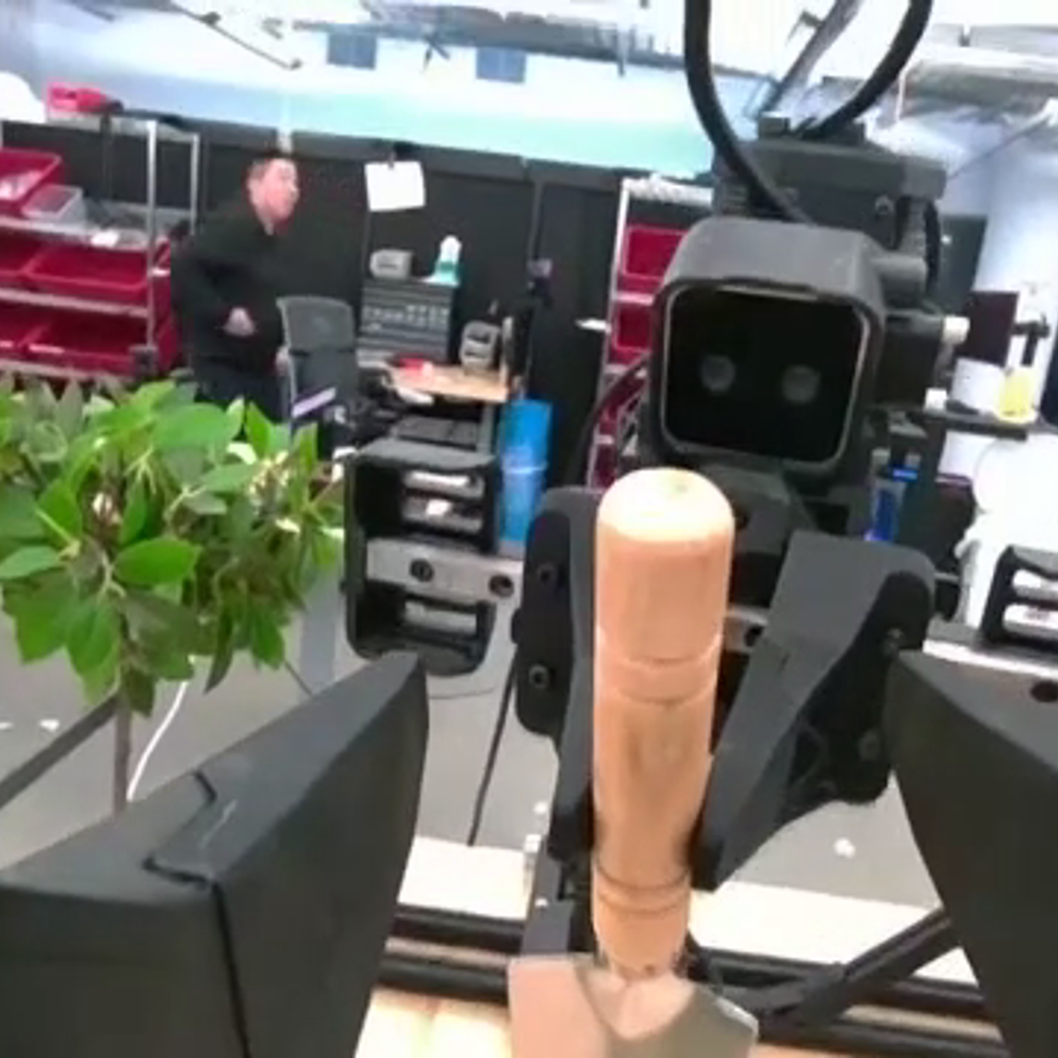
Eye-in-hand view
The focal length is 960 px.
how wide the pale wooden tool handle is in centimetres? Number only. 1.5
